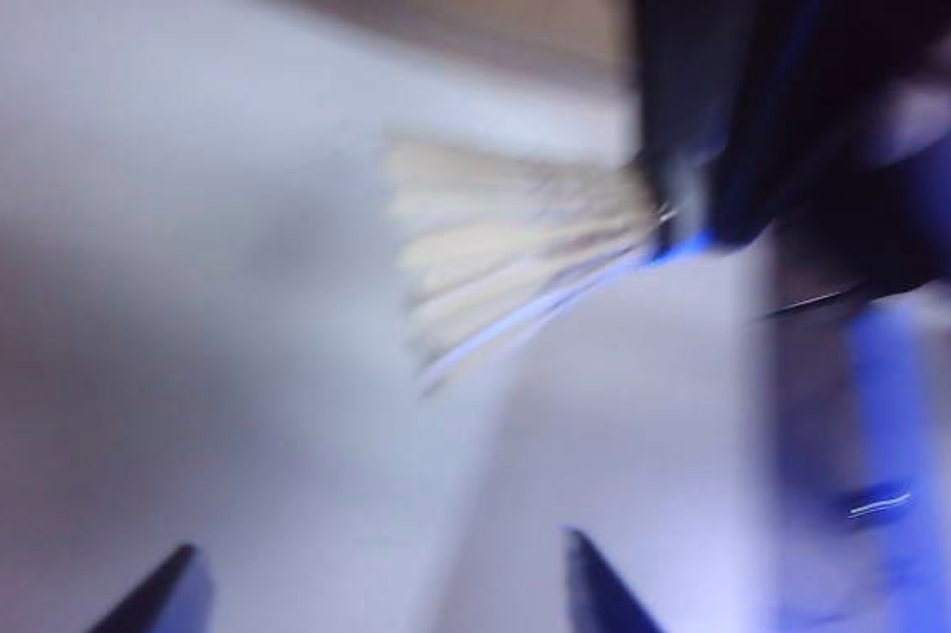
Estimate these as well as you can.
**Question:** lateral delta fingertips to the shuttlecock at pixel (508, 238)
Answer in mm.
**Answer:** Right by 20 mm

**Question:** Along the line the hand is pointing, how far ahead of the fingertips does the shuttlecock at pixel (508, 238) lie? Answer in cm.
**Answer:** 9 cm

